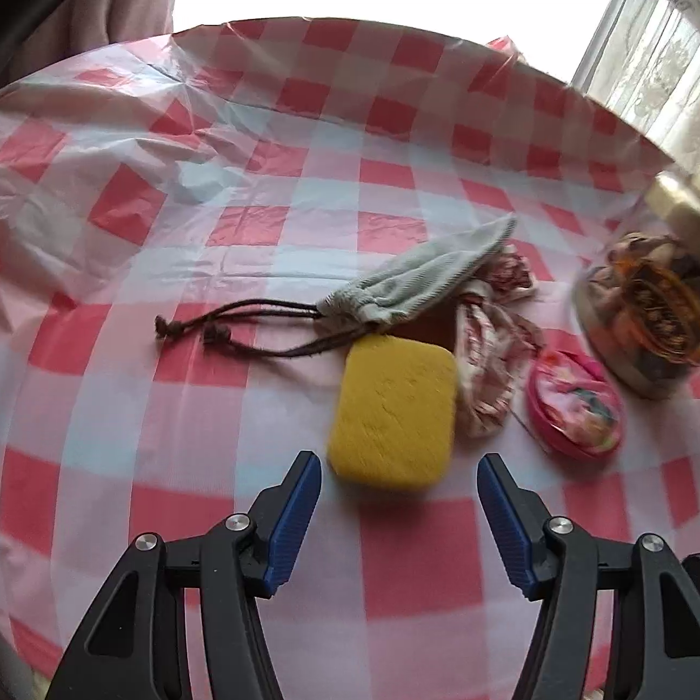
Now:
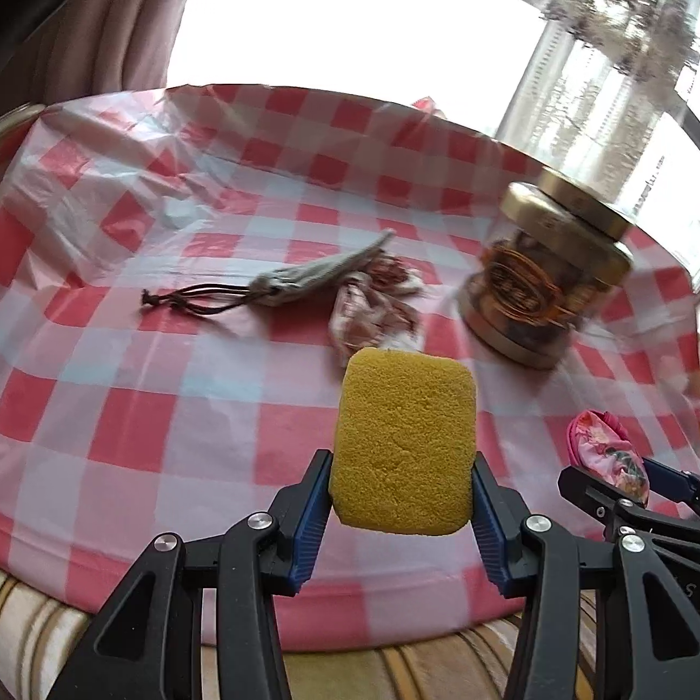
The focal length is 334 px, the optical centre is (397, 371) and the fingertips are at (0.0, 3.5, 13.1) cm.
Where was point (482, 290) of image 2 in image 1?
[615, 304]
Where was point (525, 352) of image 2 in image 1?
[649, 385]
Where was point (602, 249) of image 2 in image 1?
out of view
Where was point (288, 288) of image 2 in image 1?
[390, 319]
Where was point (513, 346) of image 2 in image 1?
[640, 377]
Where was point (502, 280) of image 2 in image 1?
[651, 306]
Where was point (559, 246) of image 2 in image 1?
out of view
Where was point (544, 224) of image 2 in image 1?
out of view
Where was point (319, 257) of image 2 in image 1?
[402, 242]
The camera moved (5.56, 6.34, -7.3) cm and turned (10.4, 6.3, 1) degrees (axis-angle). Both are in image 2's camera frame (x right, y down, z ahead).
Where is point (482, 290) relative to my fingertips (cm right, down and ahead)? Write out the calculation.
In image 1: (615, 304)
Lens distortion: too large to triangulate
Depth ≈ 29.1 cm
Right of the camera ≈ 7.8 cm
Down from the camera ≈ -7.4 cm
From the fingertips = (right, down, depth) - fingertips = (7.8, -7.4, 29.1) - (0.0, 3.5, 13.1) = (7.8, -10.9, 16.0) cm
If I closed now, would that point be between the fingertips? no
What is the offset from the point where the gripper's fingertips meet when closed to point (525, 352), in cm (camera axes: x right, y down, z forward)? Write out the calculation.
In image 1: (649, 385)
Lens distortion: large, but it mostly cancels out here
Corrected for the turn = (649, 385) rotated by (-10.4, -6.3, -1) degrees = (601, 440)
Parallax in y = 440 - 352 = 88 px
Pixels from centre = 440 - 371 = 69 px
Depth = (focal length · move down - pixels from centre · move ahead) / parallax = (334 · 6.34 - 69 · (-7.3)) / 88 = (2117.56 - (-503.7)) / 88 = 2621.26 / 88 = 29.8 cm
Right of the camera ≈ 12.0 cm
Down from the camera ≈ -1.8 cm
From the fingertips = (right, down, depth) - fingertips = (12.0, -1.8, 29.8) - (0.0, 3.5, 13.1) = (12.0, -5.3, 16.7) cm
If I closed now, would that point be between the fingertips? no
